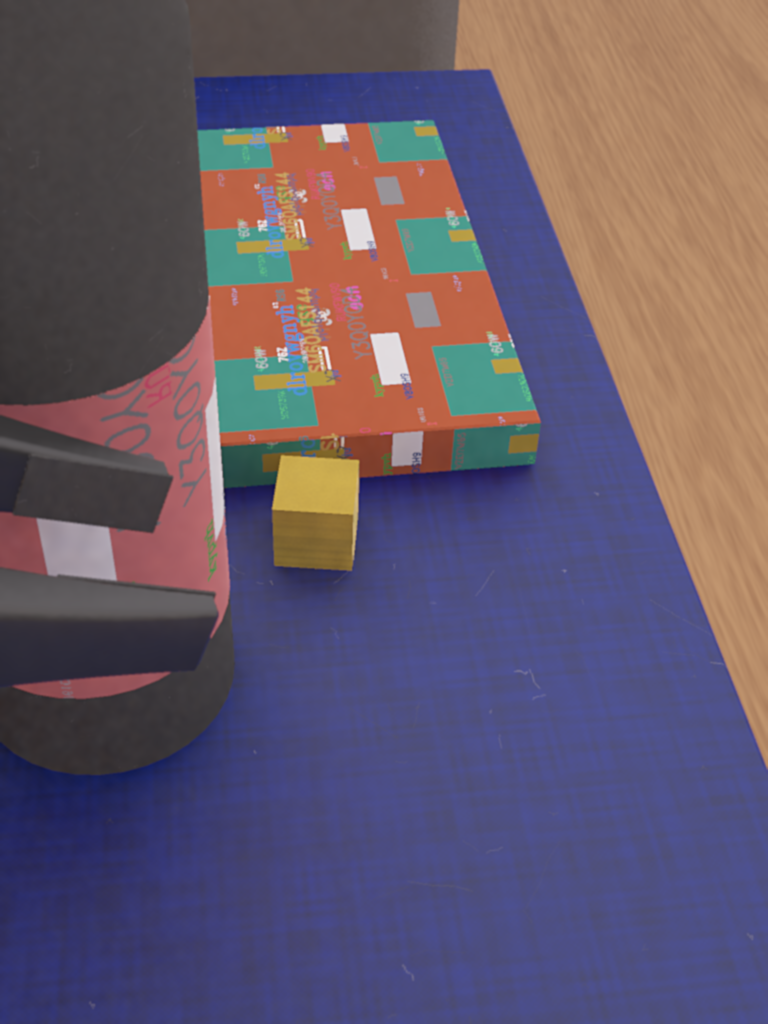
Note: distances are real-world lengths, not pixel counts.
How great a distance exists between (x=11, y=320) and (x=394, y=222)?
0.35m

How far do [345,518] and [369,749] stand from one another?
0.09 metres

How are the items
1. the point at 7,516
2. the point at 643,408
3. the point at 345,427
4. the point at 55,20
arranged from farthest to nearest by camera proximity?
1. the point at 643,408
2. the point at 345,427
3. the point at 7,516
4. the point at 55,20

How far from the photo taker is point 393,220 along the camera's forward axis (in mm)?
641

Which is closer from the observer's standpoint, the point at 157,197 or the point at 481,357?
the point at 157,197

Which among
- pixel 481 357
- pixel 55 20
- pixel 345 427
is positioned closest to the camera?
pixel 55 20

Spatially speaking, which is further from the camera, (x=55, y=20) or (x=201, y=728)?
(x=201, y=728)

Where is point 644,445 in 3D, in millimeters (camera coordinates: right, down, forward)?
(302, -77, 1570)

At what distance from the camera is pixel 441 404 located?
1.783 feet

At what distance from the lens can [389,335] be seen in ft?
1.89

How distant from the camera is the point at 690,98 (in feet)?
7.19

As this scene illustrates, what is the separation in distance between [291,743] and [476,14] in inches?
85.54

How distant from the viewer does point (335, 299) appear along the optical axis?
593mm

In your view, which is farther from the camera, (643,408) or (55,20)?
(643,408)

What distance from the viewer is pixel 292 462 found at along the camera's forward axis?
19.97 inches

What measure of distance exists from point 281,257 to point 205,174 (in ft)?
0.27

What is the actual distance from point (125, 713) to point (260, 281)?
0.25 metres

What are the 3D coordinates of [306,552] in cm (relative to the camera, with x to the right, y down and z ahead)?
(-2.9, 1.5, 50.3)

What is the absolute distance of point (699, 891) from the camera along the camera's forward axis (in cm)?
41.6

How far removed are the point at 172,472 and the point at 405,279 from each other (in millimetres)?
263

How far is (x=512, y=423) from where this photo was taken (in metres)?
0.54

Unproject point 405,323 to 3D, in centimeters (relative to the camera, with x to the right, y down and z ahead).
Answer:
(0.9, -8.1, 58.2)

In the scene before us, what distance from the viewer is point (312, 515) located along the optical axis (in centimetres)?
49.0
